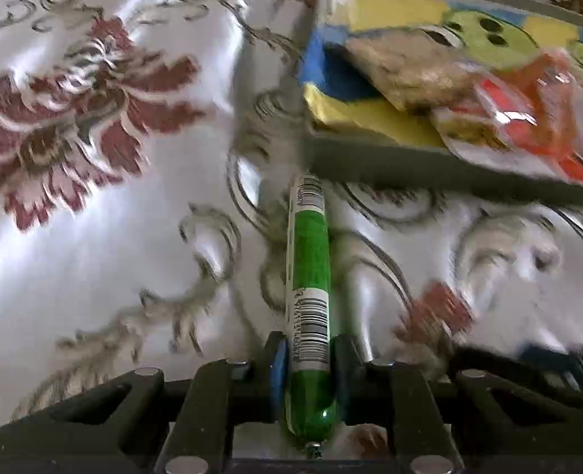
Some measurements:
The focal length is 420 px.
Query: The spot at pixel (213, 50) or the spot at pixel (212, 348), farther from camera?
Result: The spot at pixel (213, 50) is farther.
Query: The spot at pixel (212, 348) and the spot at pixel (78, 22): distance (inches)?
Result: 11.0 inches or so.
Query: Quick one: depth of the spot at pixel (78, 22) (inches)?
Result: 10.6 inches, roughly.
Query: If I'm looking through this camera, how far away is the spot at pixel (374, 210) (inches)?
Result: The camera is 8.4 inches from the spot at pixel (374, 210).
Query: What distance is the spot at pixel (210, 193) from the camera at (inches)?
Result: It's about 8.2 inches away.
